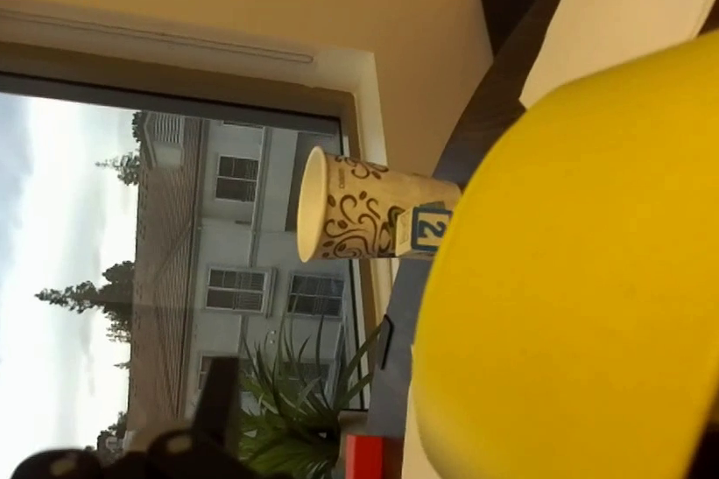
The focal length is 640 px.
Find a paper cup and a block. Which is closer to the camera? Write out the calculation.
Paper cup: at (354, 193), depth: about 46.2 cm
Block: at (362, 446), depth: about 61.1 cm
Depths: 46.2 < 61.1
Closer: paper cup
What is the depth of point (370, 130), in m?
1.49
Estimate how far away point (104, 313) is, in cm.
141.6
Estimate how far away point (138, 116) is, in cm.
154.8
